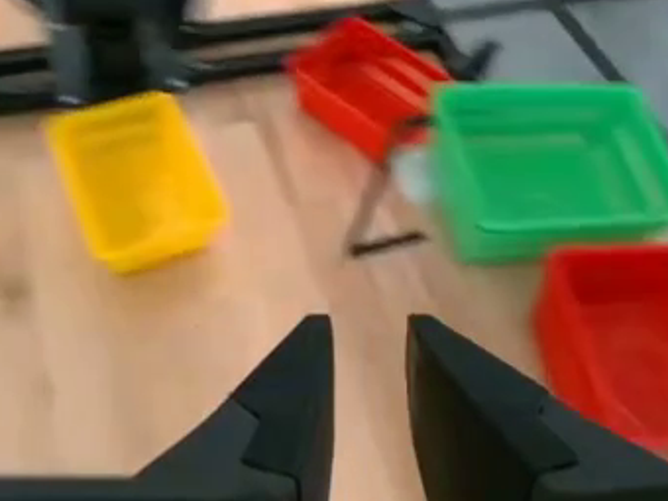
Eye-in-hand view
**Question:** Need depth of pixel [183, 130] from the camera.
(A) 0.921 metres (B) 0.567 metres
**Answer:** (B)

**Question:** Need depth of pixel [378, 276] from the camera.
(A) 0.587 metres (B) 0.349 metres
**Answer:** (A)

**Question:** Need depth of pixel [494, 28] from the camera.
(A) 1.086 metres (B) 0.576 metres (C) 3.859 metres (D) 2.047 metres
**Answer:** (D)

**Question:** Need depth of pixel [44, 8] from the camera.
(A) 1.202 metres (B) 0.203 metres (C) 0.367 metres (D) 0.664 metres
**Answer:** (D)

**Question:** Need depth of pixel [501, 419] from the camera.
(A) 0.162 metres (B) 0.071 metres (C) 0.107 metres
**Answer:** (B)

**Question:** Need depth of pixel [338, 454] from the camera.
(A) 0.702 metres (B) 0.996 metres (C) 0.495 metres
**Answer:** (C)

